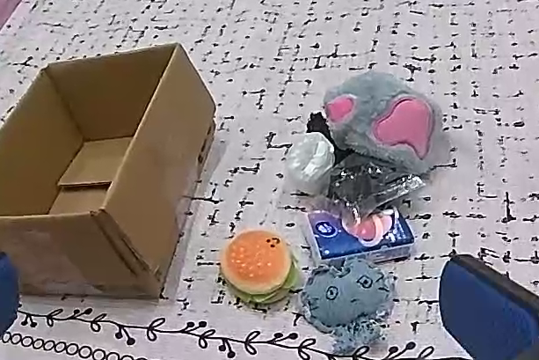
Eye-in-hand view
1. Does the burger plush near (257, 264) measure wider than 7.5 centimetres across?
No
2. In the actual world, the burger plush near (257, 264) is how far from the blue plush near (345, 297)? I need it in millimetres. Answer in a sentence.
The distance separating the burger plush near (257, 264) and the blue plush near (345, 297) is roughly 64 millimetres.
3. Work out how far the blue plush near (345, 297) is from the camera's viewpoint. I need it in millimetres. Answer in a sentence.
From the viewpoint of this photo, the blue plush near (345, 297) is 420 millimetres away.
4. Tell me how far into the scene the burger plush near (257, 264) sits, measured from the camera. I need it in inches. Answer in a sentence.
Looking through the camera, the burger plush near (257, 264) is about 17.3 inches away.
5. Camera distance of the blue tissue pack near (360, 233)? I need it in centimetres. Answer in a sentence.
The depth of the blue tissue pack near (360, 233) is 45.6 centimetres.
